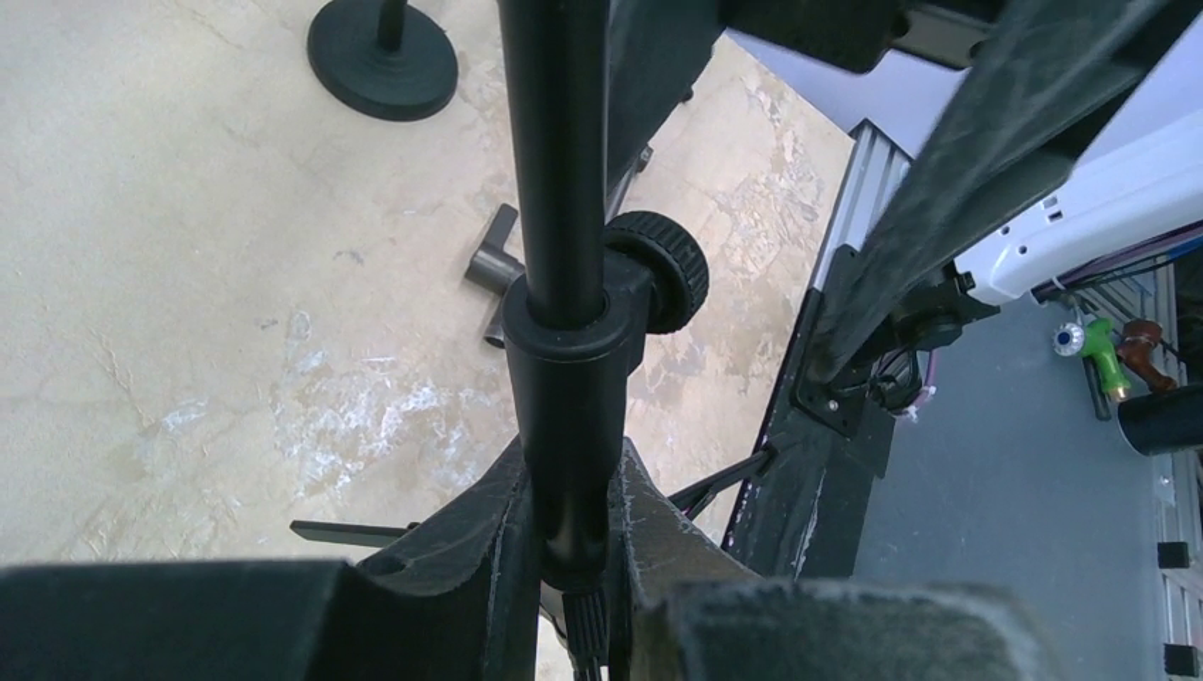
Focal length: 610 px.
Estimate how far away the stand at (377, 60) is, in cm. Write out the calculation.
Actual size ≈ 10.7 cm
Opposite edges: (309, 60), (456, 60)
Apparent size = 456 - 309 = 147 px
Depth = focal length · actual size / apparent size = 610 · 10.7 / 147 = 44.4 cm
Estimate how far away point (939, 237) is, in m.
0.119
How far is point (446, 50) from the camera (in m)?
0.484
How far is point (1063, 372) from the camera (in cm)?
71.5
